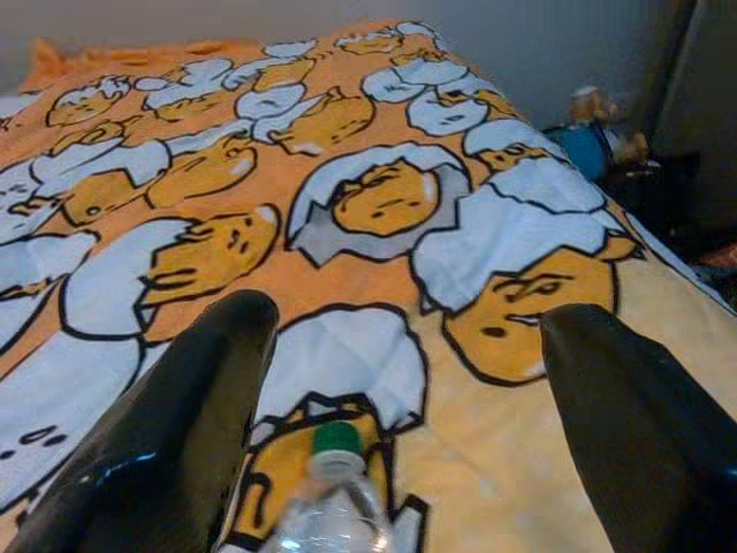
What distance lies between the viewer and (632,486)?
70 mm

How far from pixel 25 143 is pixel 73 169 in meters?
0.181

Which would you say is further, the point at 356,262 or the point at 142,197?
the point at 142,197

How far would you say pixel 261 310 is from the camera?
0.324 ft

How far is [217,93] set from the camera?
0.781m

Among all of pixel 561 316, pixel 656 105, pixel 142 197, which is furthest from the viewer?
pixel 656 105

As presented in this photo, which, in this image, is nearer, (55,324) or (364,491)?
(364,491)

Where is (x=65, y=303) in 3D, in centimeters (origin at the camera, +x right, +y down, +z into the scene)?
(-27.0, 2.3, 41.5)

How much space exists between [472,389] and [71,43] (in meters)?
1.149

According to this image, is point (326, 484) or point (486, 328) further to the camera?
point (486, 328)

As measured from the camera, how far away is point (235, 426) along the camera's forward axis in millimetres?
77

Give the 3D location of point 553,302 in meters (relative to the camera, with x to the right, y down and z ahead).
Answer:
(0.130, 0.018, 0.336)

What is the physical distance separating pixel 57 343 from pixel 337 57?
66.8 cm

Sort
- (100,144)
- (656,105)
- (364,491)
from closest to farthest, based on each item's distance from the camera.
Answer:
(364,491), (100,144), (656,105)

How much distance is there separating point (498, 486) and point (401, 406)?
7.3 centimetres

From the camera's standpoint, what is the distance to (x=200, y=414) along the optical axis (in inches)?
2.48

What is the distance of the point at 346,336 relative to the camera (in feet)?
1.112

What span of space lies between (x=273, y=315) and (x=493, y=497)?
19.6 cm

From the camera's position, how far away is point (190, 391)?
64 mm

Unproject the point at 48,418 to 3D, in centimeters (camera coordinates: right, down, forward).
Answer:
(-22.1, 9.7, 32.3)

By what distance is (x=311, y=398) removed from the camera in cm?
30.2

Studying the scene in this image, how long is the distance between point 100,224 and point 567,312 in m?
0.543

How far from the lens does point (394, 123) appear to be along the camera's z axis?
58.7 centimetres
